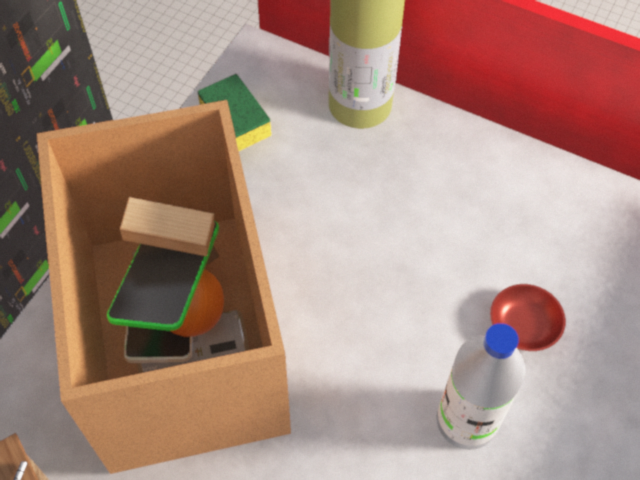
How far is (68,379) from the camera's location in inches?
31.21

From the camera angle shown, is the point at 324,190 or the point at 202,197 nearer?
the point at 202,197

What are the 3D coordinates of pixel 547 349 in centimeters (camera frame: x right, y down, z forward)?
(26.6, 12.8, 104.9)

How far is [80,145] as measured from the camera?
948mm

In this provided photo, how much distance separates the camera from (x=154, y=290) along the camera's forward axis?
35.91 inches

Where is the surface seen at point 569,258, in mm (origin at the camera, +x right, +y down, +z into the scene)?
(309, 23, 1112)

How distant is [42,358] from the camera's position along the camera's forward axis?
1040 millimetres

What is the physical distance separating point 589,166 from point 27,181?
96.6cm

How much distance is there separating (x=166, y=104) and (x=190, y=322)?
50.47 inches

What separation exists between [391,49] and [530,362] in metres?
0.411

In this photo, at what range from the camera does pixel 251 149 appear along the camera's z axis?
1.195m

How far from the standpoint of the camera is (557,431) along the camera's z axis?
0.998 m

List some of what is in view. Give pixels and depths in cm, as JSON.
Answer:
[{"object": "sponge", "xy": [241, 109], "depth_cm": 118.4}, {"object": "bottle", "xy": [481, 387], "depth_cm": 85.1}]

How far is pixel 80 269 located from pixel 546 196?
1.933ft

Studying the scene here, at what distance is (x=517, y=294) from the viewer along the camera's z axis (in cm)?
107.1

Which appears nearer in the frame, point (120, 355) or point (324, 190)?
point (120, 355)

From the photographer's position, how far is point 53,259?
855 mm

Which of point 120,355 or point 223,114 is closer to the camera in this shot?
point 223,114
